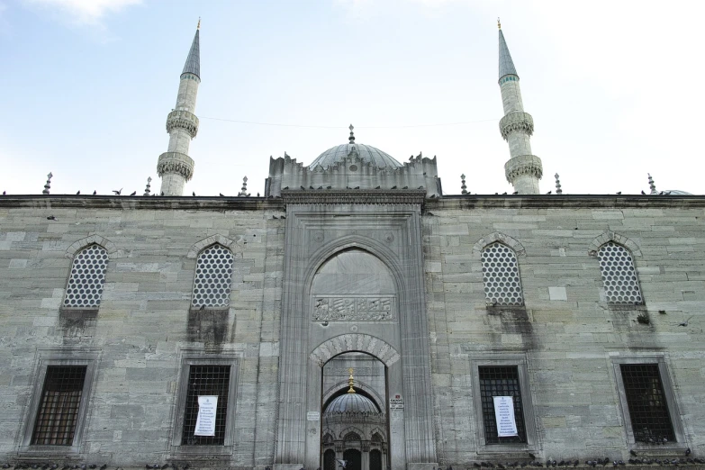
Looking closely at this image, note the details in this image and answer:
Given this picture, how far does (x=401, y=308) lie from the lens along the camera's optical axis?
11.4 m

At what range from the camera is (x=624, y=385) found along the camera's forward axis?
11125 mm

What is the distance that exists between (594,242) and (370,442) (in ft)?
47.3

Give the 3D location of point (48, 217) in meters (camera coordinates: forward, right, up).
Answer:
(12.45, -7.10, 0.41)

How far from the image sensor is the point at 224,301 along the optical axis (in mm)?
11750

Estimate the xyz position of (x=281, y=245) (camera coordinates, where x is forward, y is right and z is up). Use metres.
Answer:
(12.07, -1.61, -0.23)

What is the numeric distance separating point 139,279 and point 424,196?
6669 millimetres

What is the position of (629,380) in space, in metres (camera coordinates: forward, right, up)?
(11.23, 5.84, -3.06)

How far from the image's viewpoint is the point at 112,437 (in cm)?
1057

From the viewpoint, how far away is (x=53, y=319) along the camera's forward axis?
37.7ft

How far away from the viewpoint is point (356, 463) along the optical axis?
22922 mm

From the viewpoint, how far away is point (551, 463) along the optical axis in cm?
1037

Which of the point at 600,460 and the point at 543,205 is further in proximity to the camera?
the point at 543,205

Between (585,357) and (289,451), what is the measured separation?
252 inches

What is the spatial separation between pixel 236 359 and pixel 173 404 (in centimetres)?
150

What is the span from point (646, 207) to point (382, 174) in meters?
6.36

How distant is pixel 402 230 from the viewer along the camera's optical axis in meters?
12.1

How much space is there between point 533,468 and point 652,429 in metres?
2.75

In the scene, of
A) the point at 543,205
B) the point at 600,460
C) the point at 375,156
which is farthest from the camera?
the point at 375,156

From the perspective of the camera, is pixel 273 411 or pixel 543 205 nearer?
pixel 273 411

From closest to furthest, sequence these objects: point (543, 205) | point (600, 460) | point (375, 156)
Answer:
point (600, 460) < point (543, 205) < point (375, 156)

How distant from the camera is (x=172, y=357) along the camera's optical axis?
1114 centimetres

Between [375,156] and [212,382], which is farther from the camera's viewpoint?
[375,156]
